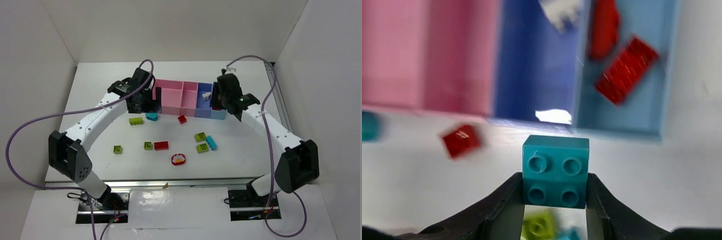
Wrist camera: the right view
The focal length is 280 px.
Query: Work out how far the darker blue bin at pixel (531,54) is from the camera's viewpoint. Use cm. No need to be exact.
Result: Roughly 30 cm.
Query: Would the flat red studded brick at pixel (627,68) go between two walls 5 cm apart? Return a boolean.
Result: true
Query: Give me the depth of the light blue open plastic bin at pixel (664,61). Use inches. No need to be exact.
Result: The depth is 9 in.
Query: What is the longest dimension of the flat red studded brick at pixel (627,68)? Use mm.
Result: Roughly 65 mm.
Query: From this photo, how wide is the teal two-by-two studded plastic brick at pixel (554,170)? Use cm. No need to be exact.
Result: I'd put it at 3 cm.
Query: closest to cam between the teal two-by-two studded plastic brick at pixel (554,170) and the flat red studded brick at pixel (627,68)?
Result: The teal two-by-two studded plastic brick is in front.
